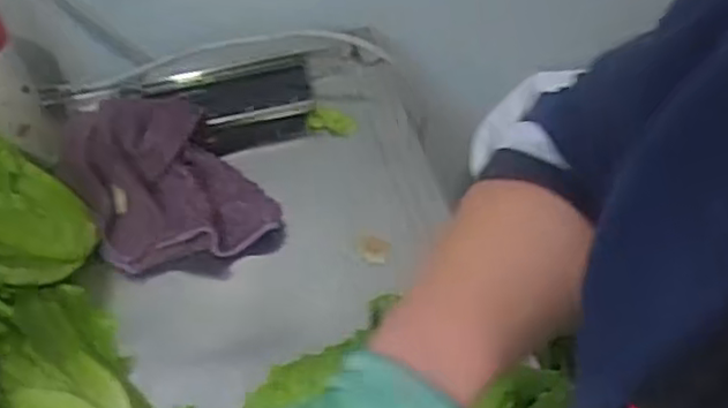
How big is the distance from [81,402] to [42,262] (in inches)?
5.86

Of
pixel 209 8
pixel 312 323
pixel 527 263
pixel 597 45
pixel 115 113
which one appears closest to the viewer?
pixel 527 263

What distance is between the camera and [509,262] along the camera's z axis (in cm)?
33.2

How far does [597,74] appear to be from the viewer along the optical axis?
0.366 meters

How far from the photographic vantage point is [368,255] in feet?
1.993

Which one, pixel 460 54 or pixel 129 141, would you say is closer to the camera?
pixel 129 141

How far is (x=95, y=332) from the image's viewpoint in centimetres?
55.0

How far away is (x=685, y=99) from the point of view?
24.6 cm

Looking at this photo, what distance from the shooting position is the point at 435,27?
0.964 metres

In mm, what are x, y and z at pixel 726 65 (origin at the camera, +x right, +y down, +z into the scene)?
(112, -43, 240)

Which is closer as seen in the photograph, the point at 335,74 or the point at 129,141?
the point at 129,141

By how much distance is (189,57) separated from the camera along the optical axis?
76.3cm

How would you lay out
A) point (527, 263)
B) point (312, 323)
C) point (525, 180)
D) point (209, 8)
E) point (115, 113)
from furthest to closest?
point (312, 323) > point (209, 8) > point (115, 113) > point (525, 180) > point (527, 263)

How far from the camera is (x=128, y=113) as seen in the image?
0.621m

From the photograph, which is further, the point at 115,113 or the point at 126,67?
the point at 126,67

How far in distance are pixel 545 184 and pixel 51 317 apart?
0.379m

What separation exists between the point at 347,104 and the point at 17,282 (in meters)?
0.369

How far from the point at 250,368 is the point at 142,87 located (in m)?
0.635

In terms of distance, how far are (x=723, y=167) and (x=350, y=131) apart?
517 millimetres

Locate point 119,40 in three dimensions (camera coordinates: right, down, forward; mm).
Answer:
(-235, -157, 746)

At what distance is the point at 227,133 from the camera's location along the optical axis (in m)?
0.706

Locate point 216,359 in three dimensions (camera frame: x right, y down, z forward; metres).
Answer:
(-0.240, 0.252, 1.261)

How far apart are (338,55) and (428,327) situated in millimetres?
482
